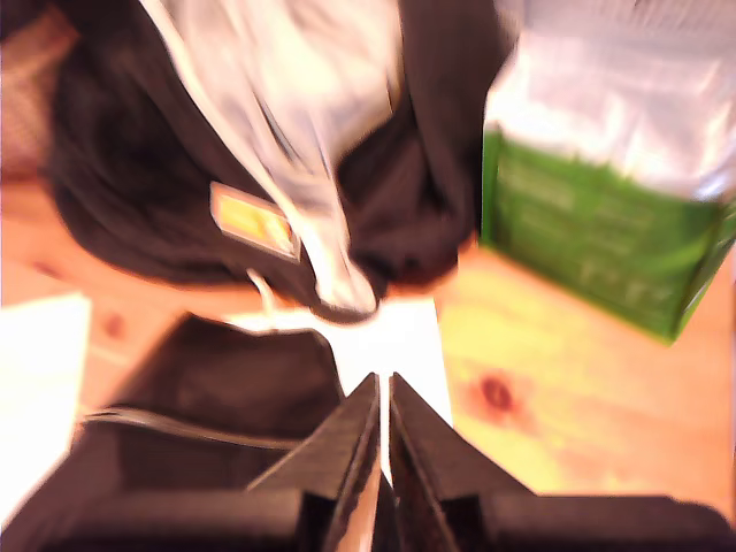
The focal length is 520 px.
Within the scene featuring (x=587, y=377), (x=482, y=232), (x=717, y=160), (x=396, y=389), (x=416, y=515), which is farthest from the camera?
(x=482, y=232)

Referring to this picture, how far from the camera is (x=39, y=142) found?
0.555 m

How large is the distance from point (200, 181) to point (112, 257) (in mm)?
111

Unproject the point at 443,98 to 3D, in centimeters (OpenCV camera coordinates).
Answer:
(5.2, -14.0, 40.3)

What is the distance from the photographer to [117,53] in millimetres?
463

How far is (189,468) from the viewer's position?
30.2 centimetres

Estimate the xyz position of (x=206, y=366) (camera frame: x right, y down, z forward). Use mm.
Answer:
(-110, 56, 337)

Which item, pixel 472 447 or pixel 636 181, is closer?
pixel 472 447

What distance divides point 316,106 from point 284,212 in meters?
0.100

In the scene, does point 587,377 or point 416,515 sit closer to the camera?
point 416,515

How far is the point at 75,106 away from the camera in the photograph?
1.605ft

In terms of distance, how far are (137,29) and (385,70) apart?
22.1cm

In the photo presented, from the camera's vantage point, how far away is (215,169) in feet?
1.655

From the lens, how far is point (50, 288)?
0.474 m

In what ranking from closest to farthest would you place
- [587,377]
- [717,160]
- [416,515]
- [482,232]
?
[416,515], [717,160], [587,377], [482,232]

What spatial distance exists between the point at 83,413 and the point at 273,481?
379 mm

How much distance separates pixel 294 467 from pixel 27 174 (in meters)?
0.635

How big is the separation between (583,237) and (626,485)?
172 mm

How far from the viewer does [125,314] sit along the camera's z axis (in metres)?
0.451

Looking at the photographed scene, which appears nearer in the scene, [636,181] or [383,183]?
[636,181]

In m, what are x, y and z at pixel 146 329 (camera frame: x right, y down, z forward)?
(-0.193, 0.043, 0.440)

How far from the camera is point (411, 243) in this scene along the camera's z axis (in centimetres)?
40.2

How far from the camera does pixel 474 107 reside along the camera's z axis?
1.367 feet
